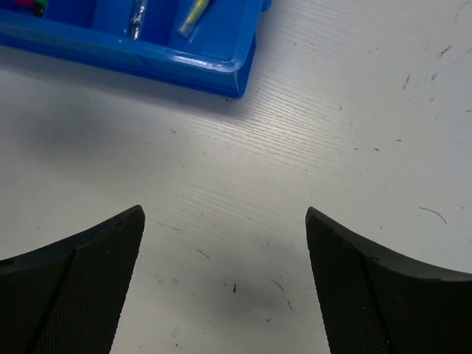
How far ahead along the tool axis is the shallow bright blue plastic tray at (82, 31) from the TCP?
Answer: The forward distance from the fingertips along the approach axis to the shallow bright blue plastic tray at (82, 31) is 5.3 in.
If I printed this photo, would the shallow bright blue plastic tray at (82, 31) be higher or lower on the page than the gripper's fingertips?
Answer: In the photo, the shallow bright blue plastic tray at (82, 31) appears higher than the gripper's fingertips.
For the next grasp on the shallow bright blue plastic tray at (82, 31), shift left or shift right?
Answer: For alignment with the shallow bright blue plastic tray at (82, 31), the direction of travel is left.
